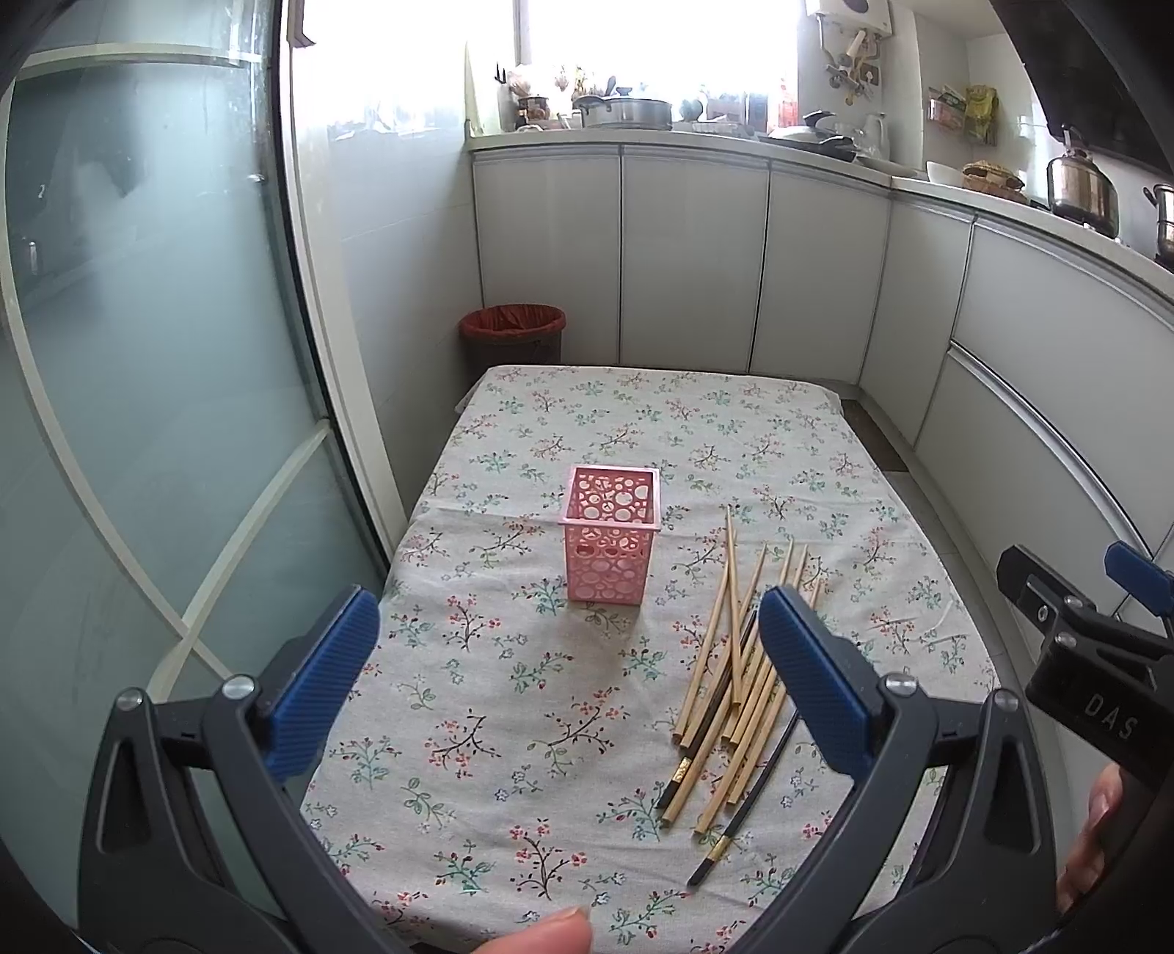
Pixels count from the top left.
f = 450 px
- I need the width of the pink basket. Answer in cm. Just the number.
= 6.8
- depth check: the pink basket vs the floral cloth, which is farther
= pink basket
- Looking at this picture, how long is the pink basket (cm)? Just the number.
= 11.9
